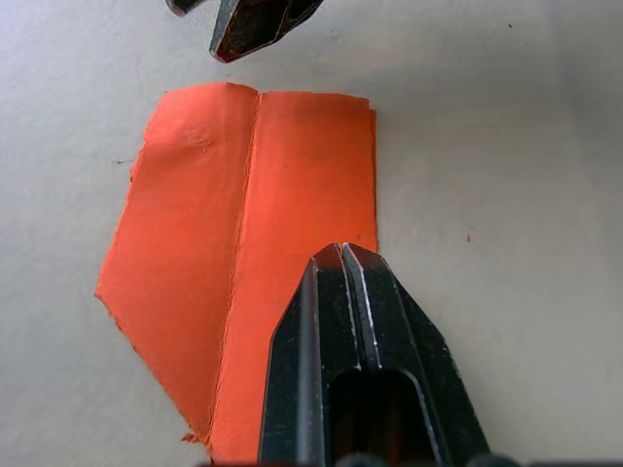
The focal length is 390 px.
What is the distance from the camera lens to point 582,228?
11.5 centimetres

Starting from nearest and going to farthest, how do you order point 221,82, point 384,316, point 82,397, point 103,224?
point 384,316 < point 82,397 < point 103,224 < point 221,82

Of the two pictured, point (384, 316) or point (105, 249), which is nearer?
point (384, 316)

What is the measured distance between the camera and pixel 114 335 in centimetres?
9.3

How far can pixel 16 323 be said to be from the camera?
9.4cm

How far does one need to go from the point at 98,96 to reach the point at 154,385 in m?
0.101

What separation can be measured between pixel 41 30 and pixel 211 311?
13.7 cm

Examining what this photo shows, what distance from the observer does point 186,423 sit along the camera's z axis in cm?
8.5

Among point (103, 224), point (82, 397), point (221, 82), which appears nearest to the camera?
point (82, 397)

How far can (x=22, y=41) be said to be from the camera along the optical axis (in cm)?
14.5

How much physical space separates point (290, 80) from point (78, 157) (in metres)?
0.075

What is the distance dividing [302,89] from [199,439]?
0.111 meters

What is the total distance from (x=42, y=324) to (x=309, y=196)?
0.252 ft

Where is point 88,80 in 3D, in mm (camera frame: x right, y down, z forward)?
(-80, -54, 137)

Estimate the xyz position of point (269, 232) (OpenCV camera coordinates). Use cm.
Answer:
(-1.2, 0.0, 10.8)

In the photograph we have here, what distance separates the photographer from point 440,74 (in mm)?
140

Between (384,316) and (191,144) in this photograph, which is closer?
(384,316)

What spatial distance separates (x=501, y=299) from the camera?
0.104 meters

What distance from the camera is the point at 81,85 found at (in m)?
0.136

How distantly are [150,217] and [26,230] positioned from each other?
1.36 inches

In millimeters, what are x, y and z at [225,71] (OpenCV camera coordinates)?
(-31, -58, 139)

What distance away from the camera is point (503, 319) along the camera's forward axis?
0.332ft
